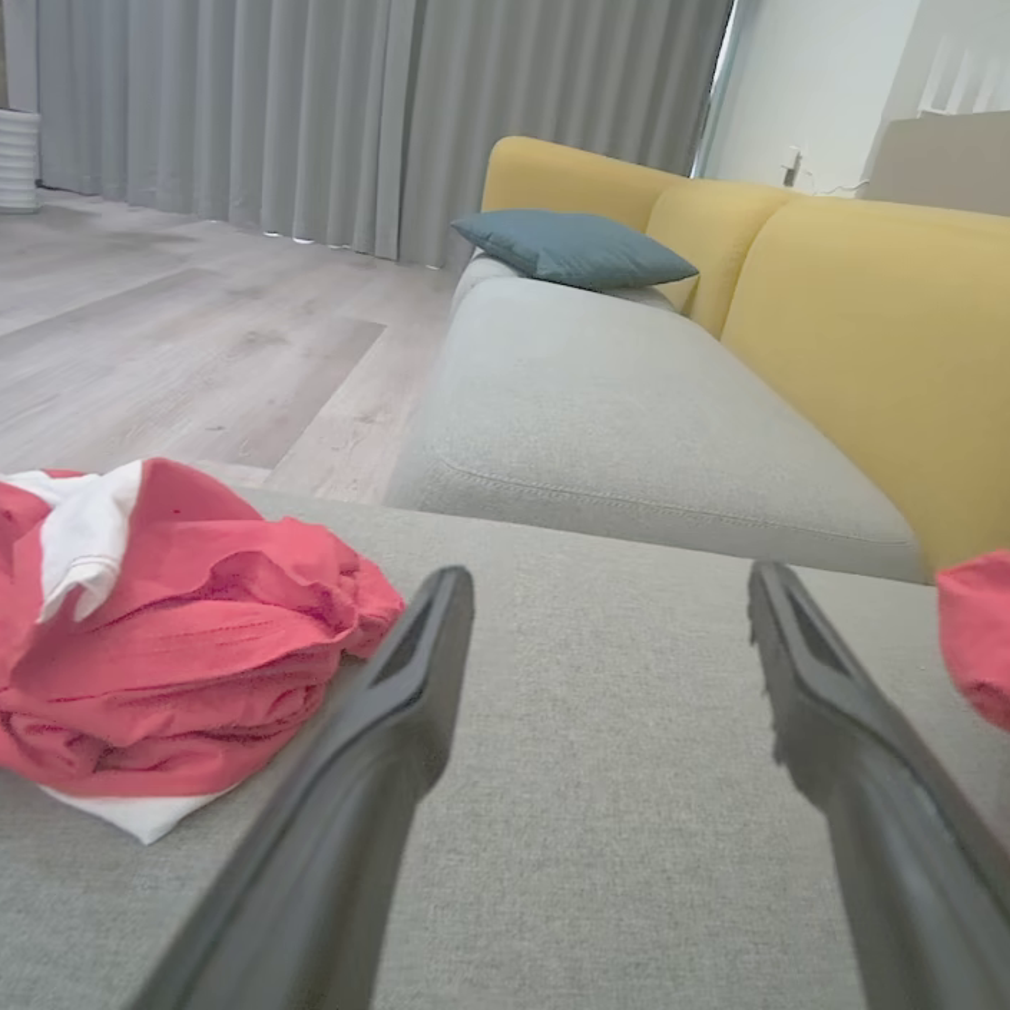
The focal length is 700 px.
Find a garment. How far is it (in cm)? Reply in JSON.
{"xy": [176, 611], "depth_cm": 23.8}
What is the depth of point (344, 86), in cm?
313.7
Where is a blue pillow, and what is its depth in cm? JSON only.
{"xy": [570, 248], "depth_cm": 164.0}
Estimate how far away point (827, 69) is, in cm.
208.2
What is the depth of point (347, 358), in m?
1.903
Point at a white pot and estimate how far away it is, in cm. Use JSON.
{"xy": [5, 188], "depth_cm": 249.2}
